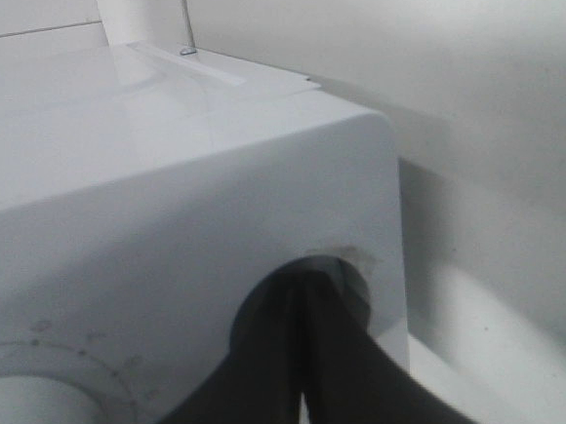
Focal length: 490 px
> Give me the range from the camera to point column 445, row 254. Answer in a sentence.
It's roughly 5.3 inches from the lens.
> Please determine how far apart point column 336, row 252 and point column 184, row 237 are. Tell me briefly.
Around 1.4 inches.
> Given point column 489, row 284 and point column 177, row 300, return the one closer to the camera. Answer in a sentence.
It's point column 177, row 300.
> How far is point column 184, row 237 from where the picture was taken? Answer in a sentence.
Point column 184, row 237 sits about 3.7 inches away.
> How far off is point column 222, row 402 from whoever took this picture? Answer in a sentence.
It's 2.8 inches away.
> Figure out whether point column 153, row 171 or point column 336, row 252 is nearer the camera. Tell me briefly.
Point column 153, row 171, it seems.
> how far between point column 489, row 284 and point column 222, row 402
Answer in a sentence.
It comes to 3.1 inches.
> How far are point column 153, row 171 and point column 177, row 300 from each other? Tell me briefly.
Somewhere around 1.0 inches.
